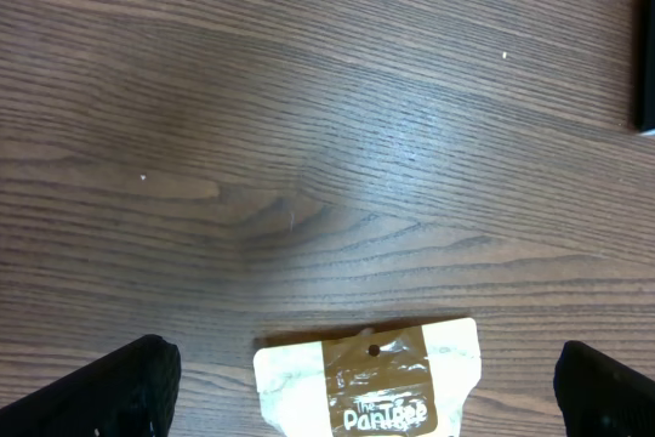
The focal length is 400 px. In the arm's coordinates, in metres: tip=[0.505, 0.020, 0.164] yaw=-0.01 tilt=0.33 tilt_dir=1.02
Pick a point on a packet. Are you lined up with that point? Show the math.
Packet: pixel (377, 384)
Spot straight below the gripper: (316, 227)
Gap right in the picture ≈ 0.040 m
Gap up in the picture ≈ -0.108 m
Picture right, in the arm's axes = (cos(yaw), sin(yaw)) = (cos(-0.01), sin(-0.01)) = (1.000, -0.010)
Picture up, in the arm's axes = (-sin(yaw), cos(yaw)) = (0.010, 1.000)
Move = gap right × picture right + gap up × picture up = 0.040 × (1.000, -0.010) + (-0.108) × (0.010, 1.000) = (0.039, -0.108) m
New position = tip + move = (0.505, 0.020) + (0.039, -0.108) = (0.544, -0.088) m
Length of the move = √(0.039² + (-0.108)²) = 0.115 m
Lined up (within 0.02 m)? 0.115 ≥ 0.02, so no
